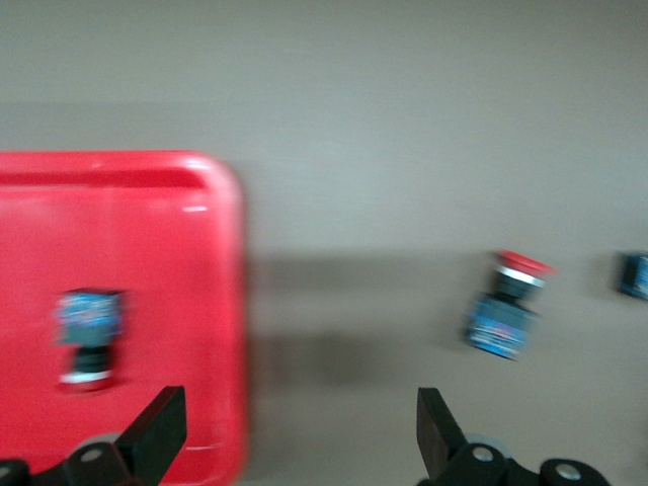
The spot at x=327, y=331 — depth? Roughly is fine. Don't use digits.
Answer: Three hundred eighteen millimetres
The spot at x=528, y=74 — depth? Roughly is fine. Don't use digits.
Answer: Three hundred three millimetres
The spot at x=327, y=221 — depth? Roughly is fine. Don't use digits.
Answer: Three hundred eleven millimetres
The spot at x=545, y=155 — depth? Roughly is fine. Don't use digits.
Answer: Three hundred eight millimetres
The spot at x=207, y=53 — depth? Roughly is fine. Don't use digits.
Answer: Two hundred ninety-eight millimetres
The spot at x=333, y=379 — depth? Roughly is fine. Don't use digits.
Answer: Three hundred twenty-two millimetres
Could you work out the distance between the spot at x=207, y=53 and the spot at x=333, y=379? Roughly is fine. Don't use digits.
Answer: Two hundred seventy-six millimetres
